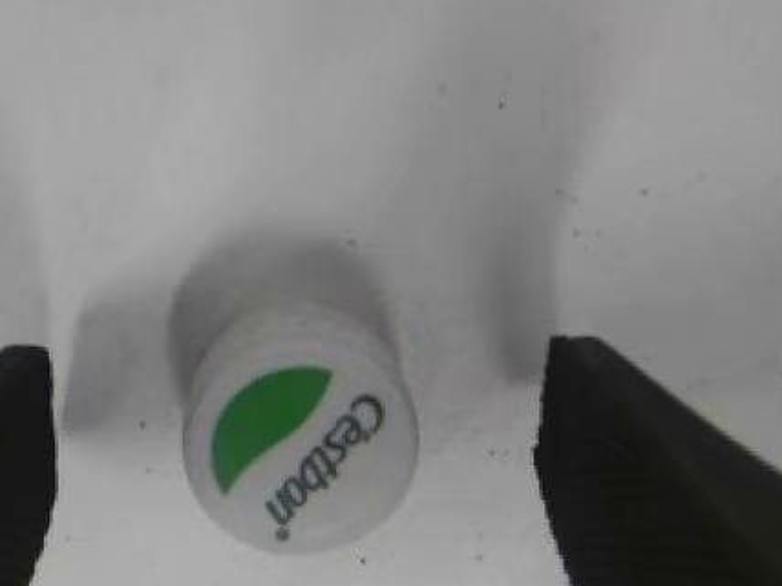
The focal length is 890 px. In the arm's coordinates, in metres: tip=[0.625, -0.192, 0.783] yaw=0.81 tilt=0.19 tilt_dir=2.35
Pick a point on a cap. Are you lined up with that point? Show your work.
Cap: at (296, 442)
Spot straight below the gripper: (302, 410)
Offset right in the image ≈ -0.001 m
Offset up in the image ≈ 0.000 m
Image right, in the arm's axes = (cos(yaw), sin(yaw)) = (cos(0.81), sin(0.81)) = (0.689, 0.724)
Image up, in the arm's axes = (-sin(yaw), cos(yaw)) = (-0.724, 0.689)
Move = offset right × image right + offset up × image up = -0.001 × (0.689, 0.724) + 0.000 × (-0.724, 0.689) = (-0.001, -0.001) m
New position = tip + move = (0.625, -0.192) + (-0.001, -0.001) = (0.624, -0.193) m
Length of the move = √((-0.001)² + (-0.001)²) = 0.001 m
Lined up (within 0.02 m)? 0.001 < 0.02, so yes
